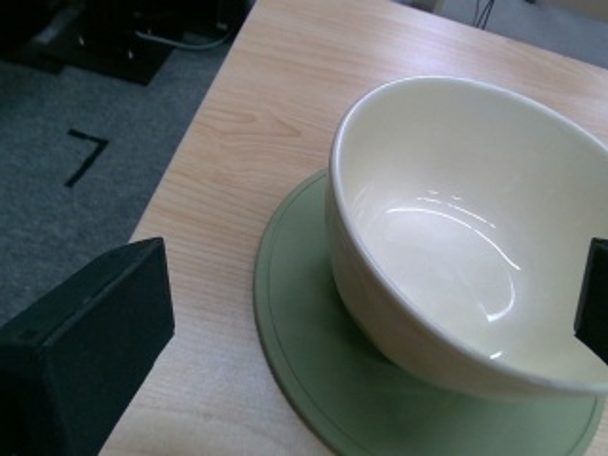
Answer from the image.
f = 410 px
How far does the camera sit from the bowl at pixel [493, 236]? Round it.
From where the picture was taken, the bowl at pixel [493, 236] is about 0.18 m away.
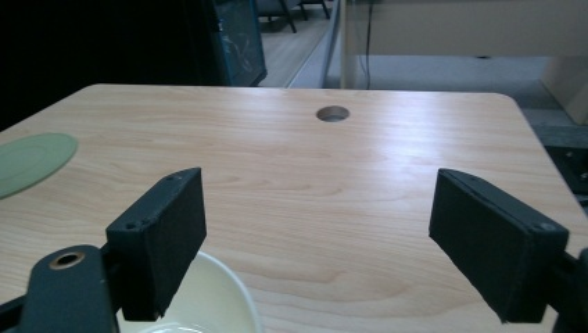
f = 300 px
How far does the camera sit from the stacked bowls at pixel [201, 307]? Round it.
From where the picture was taken, the stacked bowls at pixel [201, 307] is about 0.21 m away.
